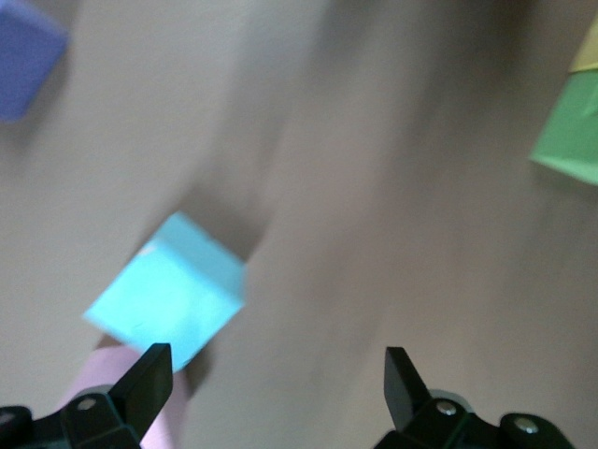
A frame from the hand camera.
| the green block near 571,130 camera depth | 23.7 centimetres |
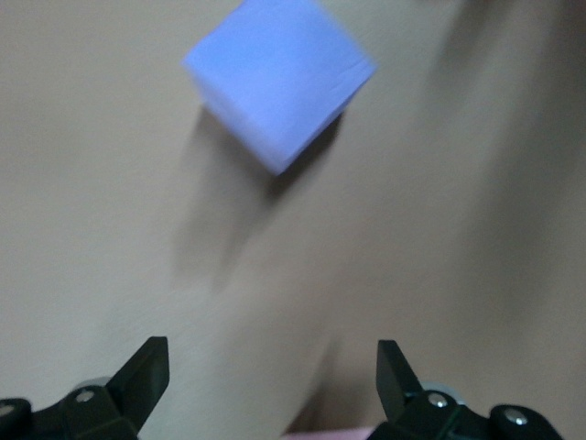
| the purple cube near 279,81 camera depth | 15.3 centimetres |
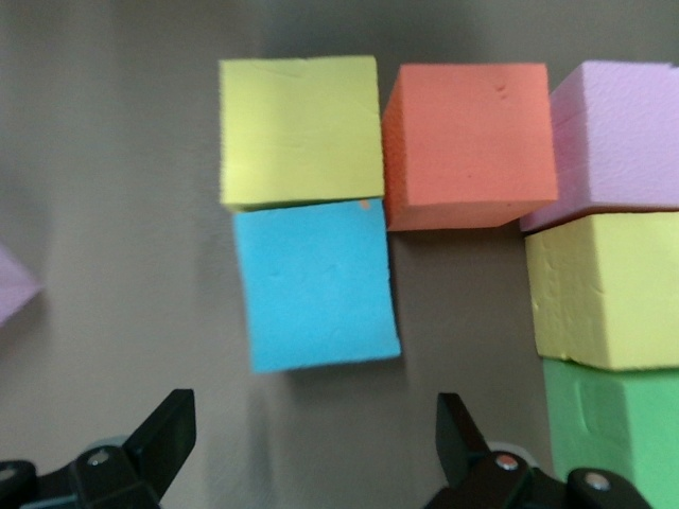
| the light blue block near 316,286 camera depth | 15.6 centimetres |
